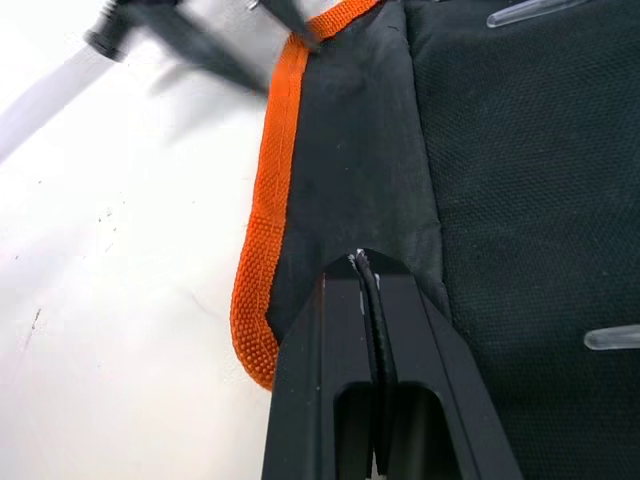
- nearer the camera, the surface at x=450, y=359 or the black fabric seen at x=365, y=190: The surface at x=450, y=359.
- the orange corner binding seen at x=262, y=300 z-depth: 10 centimeters.
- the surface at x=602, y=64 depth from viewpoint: 10 centimeters.
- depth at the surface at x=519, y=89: 10 centimeters.
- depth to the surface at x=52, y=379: 12 centimeters.
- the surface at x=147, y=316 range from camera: 12 centimeters.
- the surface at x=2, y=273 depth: 16 centimeters.
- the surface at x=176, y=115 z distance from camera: 17 centimeters.
